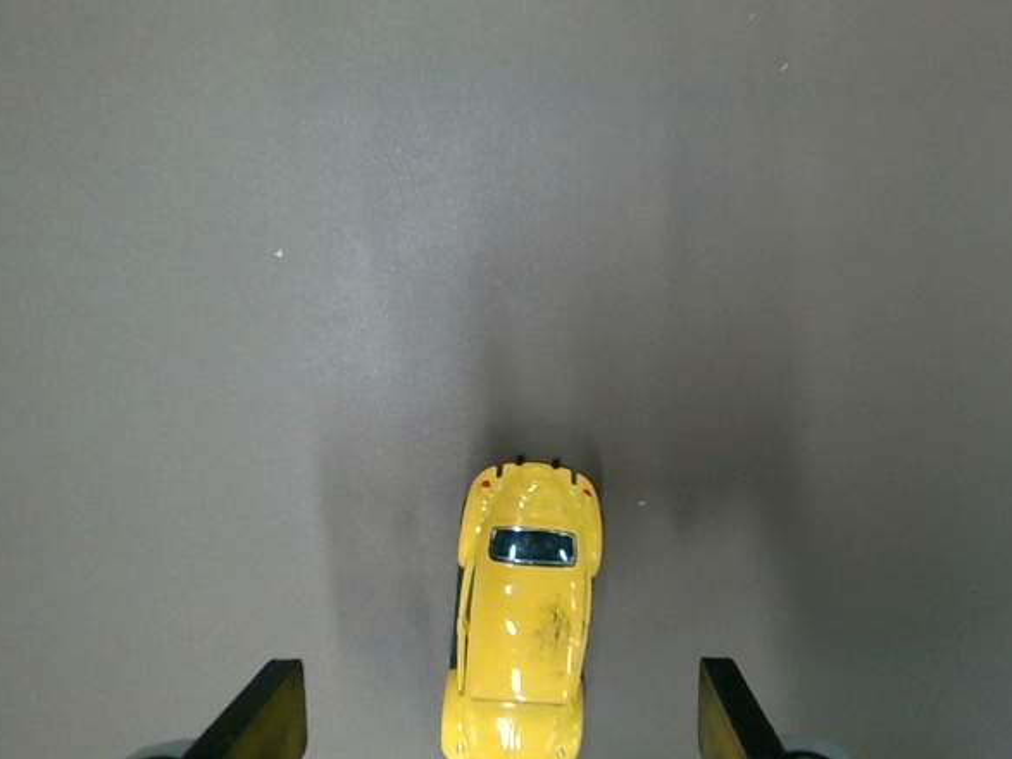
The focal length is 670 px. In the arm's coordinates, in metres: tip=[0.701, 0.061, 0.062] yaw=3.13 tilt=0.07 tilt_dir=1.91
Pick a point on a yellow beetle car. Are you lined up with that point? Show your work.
Yellow beetle car: at (530, 533)
Spot straight below the gripper: (506, 619)
Error right in the image: about 0.007 m
Error up in the image: about 0.023 m
Image right, in the arm's axes = (cos(yaw), sin(yaw)) = (cos(3.13), sin(3.13)) = (-1.000, 0.012)
Image up, in the arm's axes = (-sin(yaw), cos(yaw)) = (-0.012, -1.000)
Move = error right * image right + error up * image up = 0.007 * (-1.000, 0.012) + 0.023 * (-0.012, -1.000) = (-0.007, -0.023) m
Goal = tip + move = (0.701, 0.061) + (-0.007, -0.023) = (0.694, 0.038) m
Length of the move = sqrt((-0.007)^2 + (-0.023)^2) = 0.024 m
Lined up (within 0.02 m)? 0.024 >= 0.02, so no
